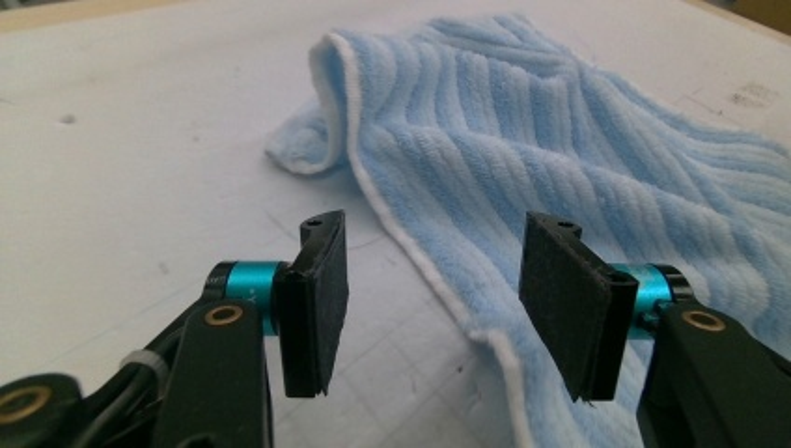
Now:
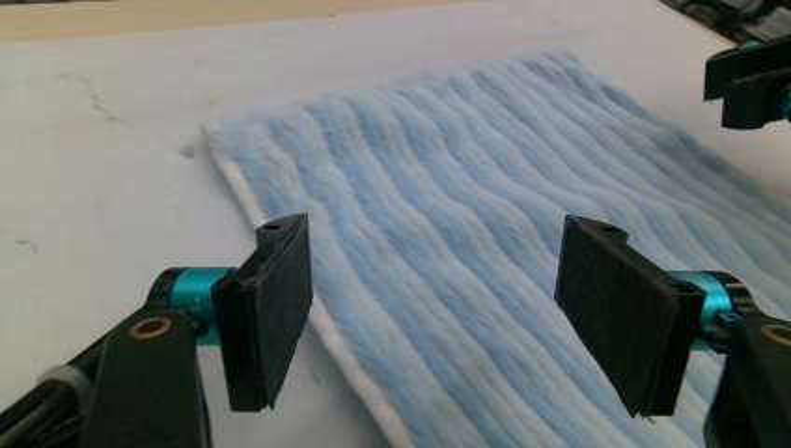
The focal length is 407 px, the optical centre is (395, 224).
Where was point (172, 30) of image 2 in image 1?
[70, 27]
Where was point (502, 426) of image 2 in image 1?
hidden
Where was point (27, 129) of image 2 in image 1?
out of view
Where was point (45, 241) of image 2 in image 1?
out of view
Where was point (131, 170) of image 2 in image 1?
[20, 145]
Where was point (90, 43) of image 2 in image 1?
out of view
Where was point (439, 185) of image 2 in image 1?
[312, 133]
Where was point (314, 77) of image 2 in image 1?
[204, 54]
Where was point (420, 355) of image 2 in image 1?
hidden
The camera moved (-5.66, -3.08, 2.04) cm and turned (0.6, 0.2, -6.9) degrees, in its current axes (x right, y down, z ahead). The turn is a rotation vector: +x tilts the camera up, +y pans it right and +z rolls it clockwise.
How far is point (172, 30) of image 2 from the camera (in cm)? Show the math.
In image 1: (70, 27)
Lens distortion: small
Without the rotation = (70, 27) rotated by (-0.6, -0.2, 6.9) degrees = (95, -6)
Parallax in x = 95 − 172 = -77 px
Pixels from centre = 95 − 395 = -300 px
Depth = (focal length × move right − pixels from centre × move ahead) ÷ parallax = (407 × (-5.66) − (-300) × 2.04) ÷ (-77) = (-2303.62 − (-612)) ÷ (-77) = -1691.62 ÷ (-77) = 22.0 cm
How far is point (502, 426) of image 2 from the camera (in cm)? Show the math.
In image 1: hidden, so can't triangulate
Estimated depth ≈ 12.1 cm
